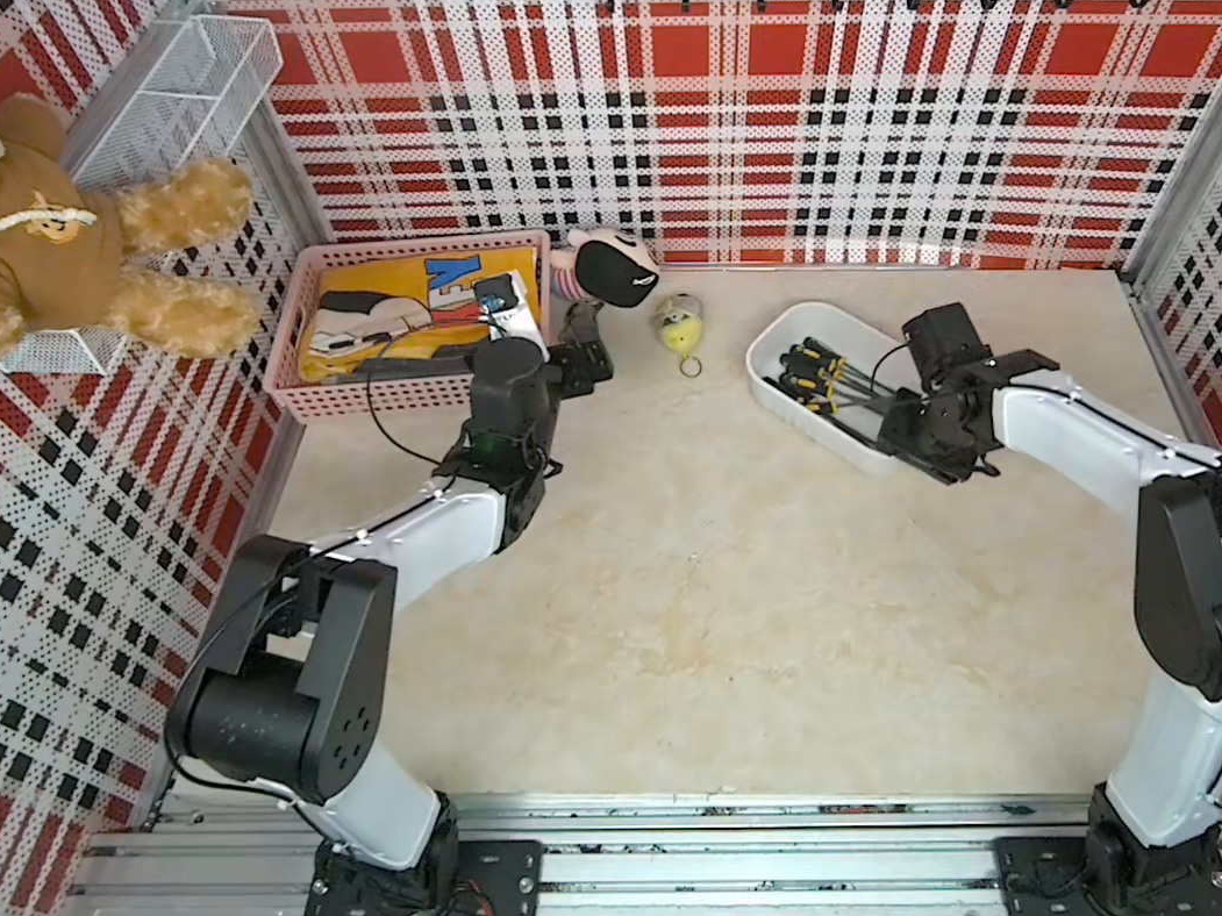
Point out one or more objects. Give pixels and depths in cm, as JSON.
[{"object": "yellow round keychain toy", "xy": [678, 323], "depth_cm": 111.7}]
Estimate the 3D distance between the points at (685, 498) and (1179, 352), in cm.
73.7
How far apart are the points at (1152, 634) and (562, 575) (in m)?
0.60
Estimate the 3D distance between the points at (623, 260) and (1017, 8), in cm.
55.0
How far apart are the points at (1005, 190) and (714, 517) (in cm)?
62.3
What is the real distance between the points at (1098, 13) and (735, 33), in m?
0.42
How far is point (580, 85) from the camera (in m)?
1.05
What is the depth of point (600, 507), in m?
1.00
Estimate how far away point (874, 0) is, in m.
0.97
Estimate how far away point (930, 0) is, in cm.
96.7
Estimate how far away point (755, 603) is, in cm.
91.8
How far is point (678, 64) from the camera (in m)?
1.03
